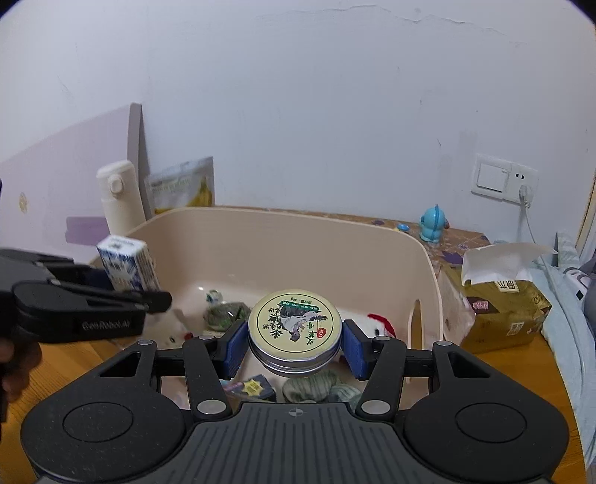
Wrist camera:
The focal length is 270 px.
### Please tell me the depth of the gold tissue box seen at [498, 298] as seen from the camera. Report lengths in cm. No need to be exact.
About 24 cm from the camera.

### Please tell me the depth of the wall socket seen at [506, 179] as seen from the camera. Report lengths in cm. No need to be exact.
About 46 cm from the camera.

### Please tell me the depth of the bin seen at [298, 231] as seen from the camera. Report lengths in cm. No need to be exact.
About 30 cm from the camera.

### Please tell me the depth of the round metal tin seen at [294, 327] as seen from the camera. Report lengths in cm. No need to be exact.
About 13 cm from the camera.

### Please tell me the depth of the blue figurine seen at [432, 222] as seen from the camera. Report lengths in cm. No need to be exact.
About 47 cm from the camera.

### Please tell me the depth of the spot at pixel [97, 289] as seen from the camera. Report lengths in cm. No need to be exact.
About 14 cm from the camera.

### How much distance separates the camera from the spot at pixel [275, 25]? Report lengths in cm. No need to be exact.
Its depth is about 41 cm.

